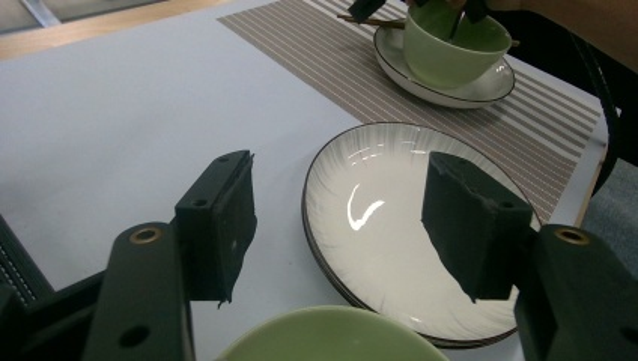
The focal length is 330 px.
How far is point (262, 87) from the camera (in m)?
0.356
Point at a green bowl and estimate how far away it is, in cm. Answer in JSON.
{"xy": [449, 63], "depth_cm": 35.3}
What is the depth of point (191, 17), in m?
0.426
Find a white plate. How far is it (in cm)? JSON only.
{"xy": [491, 87], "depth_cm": 39.8}
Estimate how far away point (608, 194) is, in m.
1.352
